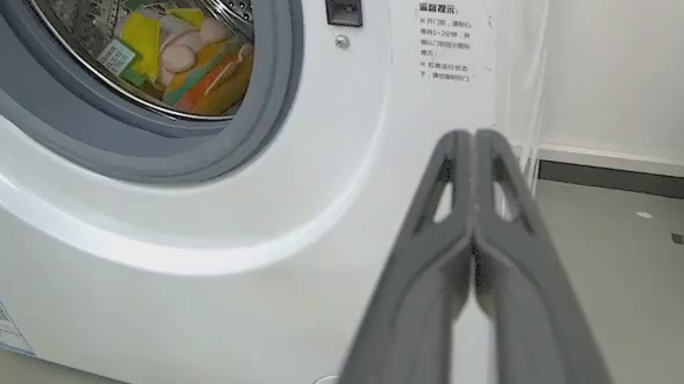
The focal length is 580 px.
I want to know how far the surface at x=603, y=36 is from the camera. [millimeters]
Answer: Roughly 756 millimeters.
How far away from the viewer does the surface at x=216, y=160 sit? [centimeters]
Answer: Roughly 47.0 centimeters.
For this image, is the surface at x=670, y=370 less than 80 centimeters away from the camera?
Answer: Yes.
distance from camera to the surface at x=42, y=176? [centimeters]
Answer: Roughly 58.0 centimeters.
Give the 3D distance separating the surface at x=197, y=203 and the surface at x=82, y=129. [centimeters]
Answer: Roughly 12.5 centimeters.
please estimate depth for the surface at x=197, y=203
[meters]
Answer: Roughly 0.516 meters.
